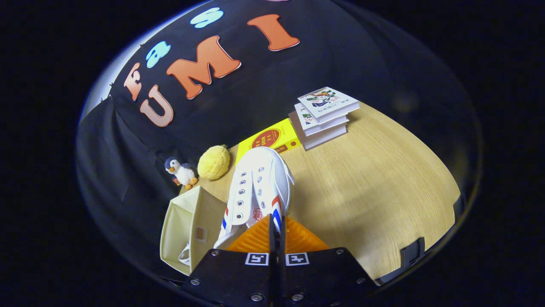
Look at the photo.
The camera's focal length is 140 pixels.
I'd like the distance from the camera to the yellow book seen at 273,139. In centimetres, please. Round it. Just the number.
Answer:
53
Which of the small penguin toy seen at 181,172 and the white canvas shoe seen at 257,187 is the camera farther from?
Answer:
small penguin toy
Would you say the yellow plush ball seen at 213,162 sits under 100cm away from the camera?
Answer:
Yes.
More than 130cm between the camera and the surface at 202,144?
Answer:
No.
